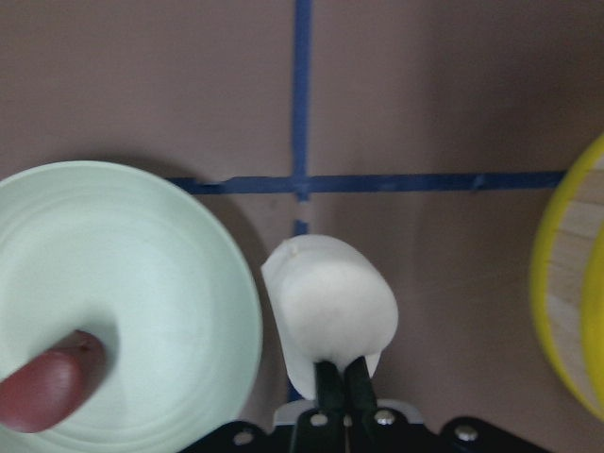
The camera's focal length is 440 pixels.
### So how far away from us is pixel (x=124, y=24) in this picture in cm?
around 25.1 centimeters

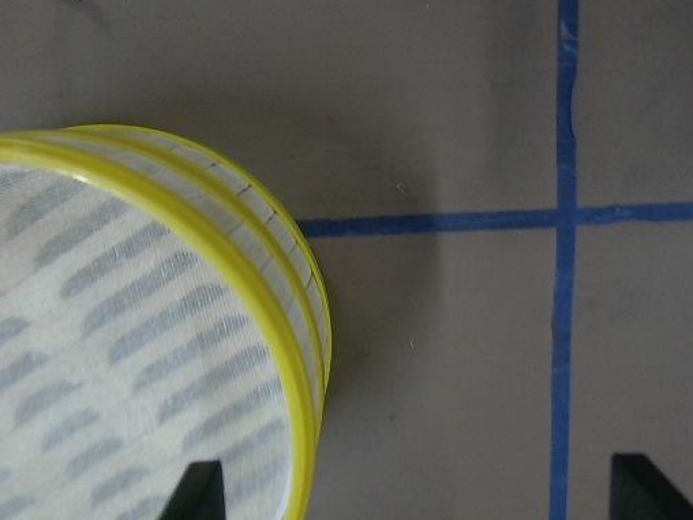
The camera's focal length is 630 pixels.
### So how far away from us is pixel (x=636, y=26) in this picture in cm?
around 30.2 centimeters

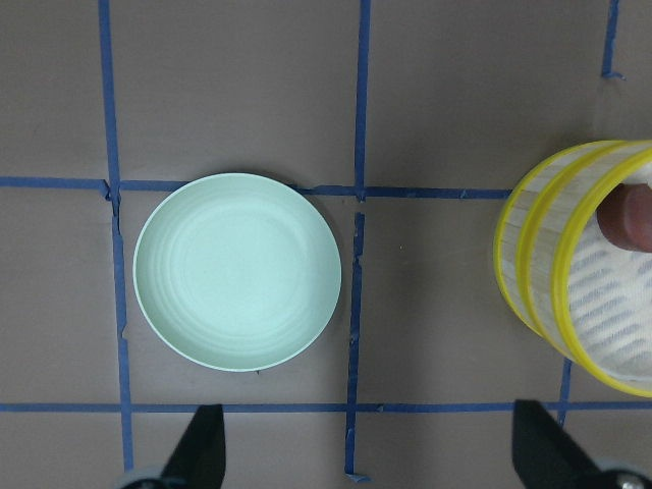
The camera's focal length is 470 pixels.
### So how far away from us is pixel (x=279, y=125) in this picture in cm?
around 46.5 centimeters

